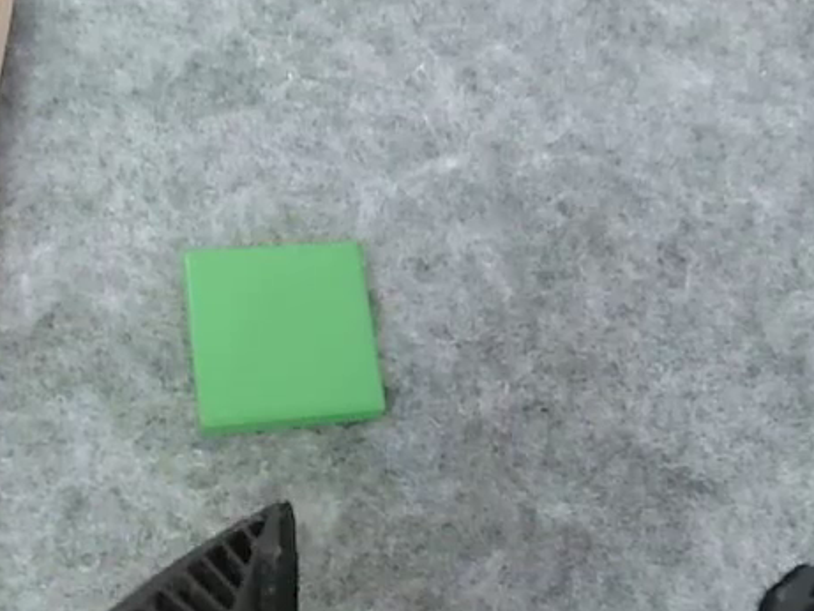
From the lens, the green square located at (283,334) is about 6.2 in away.
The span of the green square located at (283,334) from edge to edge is 1.4 in.
